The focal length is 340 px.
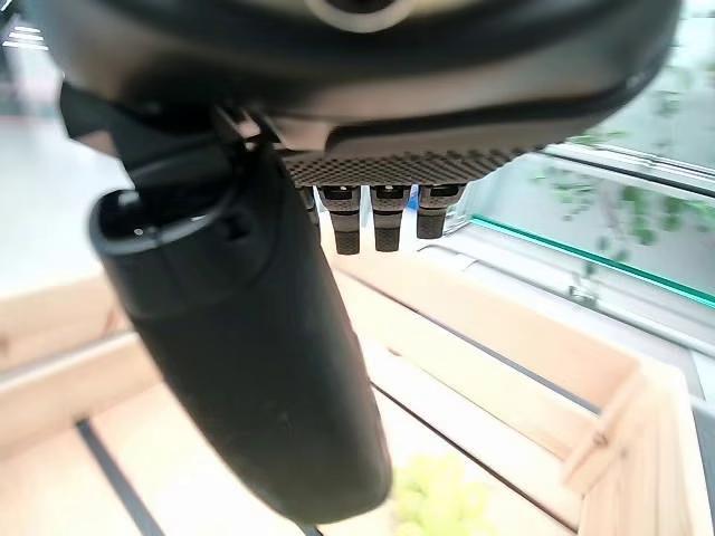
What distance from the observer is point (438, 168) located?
0.076m

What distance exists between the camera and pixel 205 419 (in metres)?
0.068

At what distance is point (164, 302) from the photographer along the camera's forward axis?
55 mm

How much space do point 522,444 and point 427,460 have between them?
0.304ft

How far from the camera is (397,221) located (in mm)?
152

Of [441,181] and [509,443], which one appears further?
[509,443]

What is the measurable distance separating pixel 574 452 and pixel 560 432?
0.017 meters

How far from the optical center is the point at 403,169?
7.7 centimetres

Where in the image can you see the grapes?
(447,491)

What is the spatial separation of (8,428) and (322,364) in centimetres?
30.5

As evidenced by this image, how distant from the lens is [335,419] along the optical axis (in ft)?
0.252

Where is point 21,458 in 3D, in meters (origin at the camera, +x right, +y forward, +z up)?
(-0.238, 0.233, -0.128)

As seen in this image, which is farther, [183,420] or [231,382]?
[183,420]

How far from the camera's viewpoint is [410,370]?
14.53 inches

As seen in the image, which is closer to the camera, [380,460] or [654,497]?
[380,460]

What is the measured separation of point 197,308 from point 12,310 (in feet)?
0.838

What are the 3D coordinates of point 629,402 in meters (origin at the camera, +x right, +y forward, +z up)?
(0.207, 0.253, -0.094)

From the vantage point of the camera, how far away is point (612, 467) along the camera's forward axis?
9.96 inches
